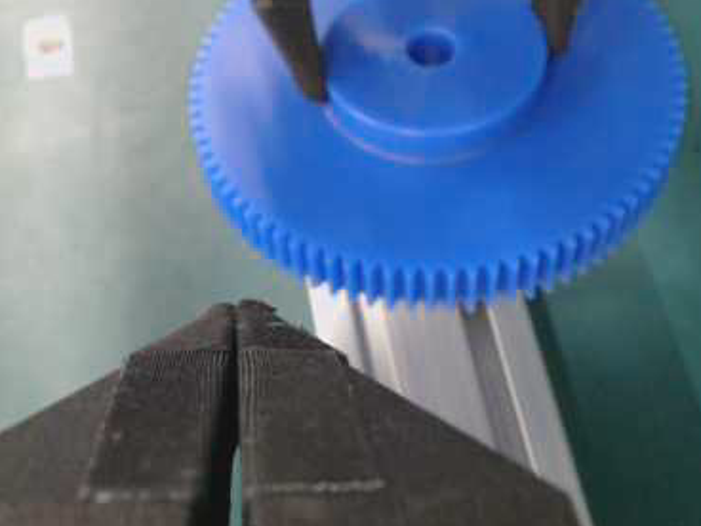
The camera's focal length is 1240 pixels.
> Would point (71,220) be more than 0.31 metres from the camera in this shot?
a) No
b) Yes
b
> Which is farther out, point (160,103) or point (458,395)?
a) point (160,103)
b) point (458,395)
a
> Give the depth of point (101,50) relative to the camera.
a) 0.23 metres
b) 0.12 metres
c) 0.46 metres
c
> How far does point (79,122) lie from the point of view of this shot?
a) 0.83 metres
b) 0.44 metres
b
> please estimate depth for point (549,370)
a) 0.60 metres
b) 0.23 metres
c) 0.37 metres
c
> Range to point (696,178)?
a) 0.40 metres
b) 0.58 metres
c) 0.28 metres
d) 0.19 metres
a
